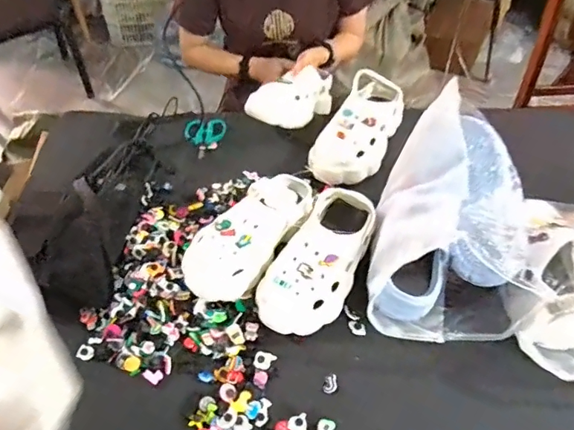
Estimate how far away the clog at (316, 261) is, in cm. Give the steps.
Opposite edges: (361, 193), (277, 333)
Physical size ≈ 25.1 cm
Size in the image = sqrt((361 - 277)^2 + (333 - 193)^2) = 163 px
Focal length ≈ 480 px
Distance = focal length * physical size / size in the image = 480 * 25.1 / 163 = 73.9 cm
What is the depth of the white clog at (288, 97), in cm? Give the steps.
Opposite edges: (249, 116), (332, 75)
Physical size ≈ 19.3 cm
Size in the image = sqrt((332 - 249)^2 + (116 - 75)^2) = 93 px
Distance = focal length * physical size / size in the image = 480 * 19.3 / 93 = 99.6 cm
